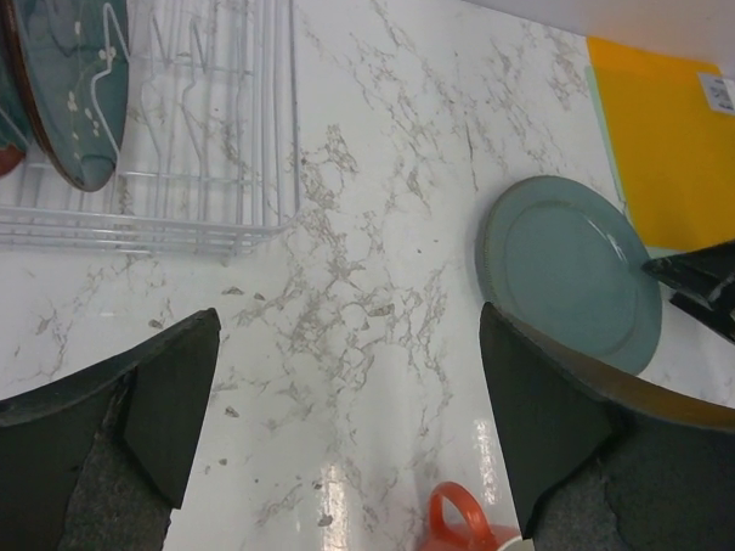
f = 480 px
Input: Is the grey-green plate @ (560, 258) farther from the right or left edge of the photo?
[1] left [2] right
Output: [1] left
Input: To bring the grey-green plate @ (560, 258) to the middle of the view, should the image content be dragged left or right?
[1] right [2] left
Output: [2] left
